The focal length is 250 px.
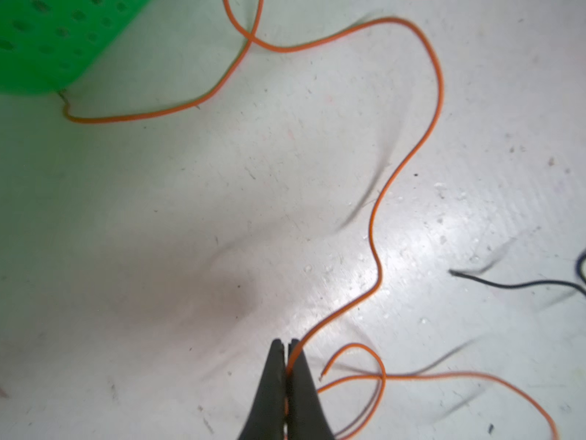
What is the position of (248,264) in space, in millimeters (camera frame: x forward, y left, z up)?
(123, 23, -21)

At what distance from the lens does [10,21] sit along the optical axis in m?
0.060

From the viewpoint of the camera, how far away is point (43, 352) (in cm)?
12.4

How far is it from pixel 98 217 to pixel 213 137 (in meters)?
0.067

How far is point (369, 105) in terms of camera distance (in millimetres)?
114

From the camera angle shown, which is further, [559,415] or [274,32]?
[559,415]

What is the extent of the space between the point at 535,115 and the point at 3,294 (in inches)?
10.70

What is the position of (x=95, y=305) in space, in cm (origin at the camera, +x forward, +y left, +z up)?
(12.2, 10.1, -4.1)

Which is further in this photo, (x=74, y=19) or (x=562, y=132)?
(x=562, y=132)

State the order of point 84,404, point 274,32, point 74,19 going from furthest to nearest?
point 84,404
point 274,32
point 74,19

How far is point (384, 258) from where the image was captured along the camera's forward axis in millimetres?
126

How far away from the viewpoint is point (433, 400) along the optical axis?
0.459 ft

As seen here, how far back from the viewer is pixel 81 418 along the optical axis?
0.131 meters

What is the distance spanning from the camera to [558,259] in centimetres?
13.0

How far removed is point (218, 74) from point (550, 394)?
9.22 inches

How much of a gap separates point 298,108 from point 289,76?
0.53 inches

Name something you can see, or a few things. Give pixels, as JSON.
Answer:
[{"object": "thin orange cable", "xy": [371, 228]}]

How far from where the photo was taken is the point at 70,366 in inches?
4.97
